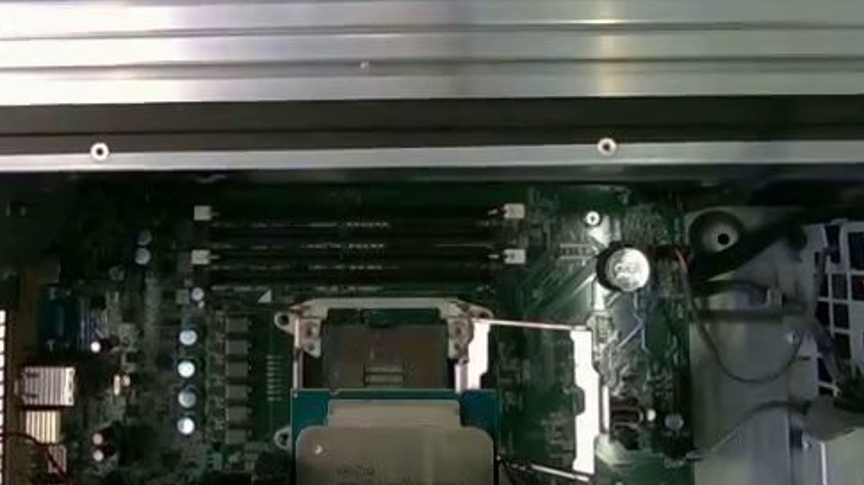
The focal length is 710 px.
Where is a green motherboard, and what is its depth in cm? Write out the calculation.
Position in the image: (171, 289)
Opposite edges: (38, 355), (688, 377)
Apparent size = √((688 - 38)² + (377 - 355)²) = 650 px
Real size ≈ 30.4 cm
Depth = focal length × real size / apparent size = 710 × 30.4 / 650 = 33.2 cm
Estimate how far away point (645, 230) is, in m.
0.334
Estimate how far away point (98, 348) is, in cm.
32.9
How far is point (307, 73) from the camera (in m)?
0.371
